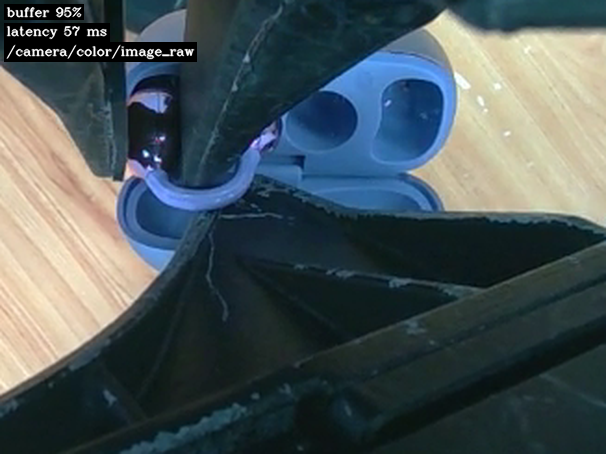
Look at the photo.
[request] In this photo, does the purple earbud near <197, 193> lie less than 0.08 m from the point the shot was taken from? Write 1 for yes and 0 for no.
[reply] 0
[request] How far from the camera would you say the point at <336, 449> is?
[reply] 0.068 m
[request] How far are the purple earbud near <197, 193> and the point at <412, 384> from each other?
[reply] 0.076 m
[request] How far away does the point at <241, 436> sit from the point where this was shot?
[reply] 0.068 m
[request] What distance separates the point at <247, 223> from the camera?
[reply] 0.138 m
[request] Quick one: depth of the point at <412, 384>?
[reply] 0.073 m
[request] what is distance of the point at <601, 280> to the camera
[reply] 0.091 m
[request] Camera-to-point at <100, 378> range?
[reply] 0.079 m
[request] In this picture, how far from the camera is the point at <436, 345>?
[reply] 0.078 m
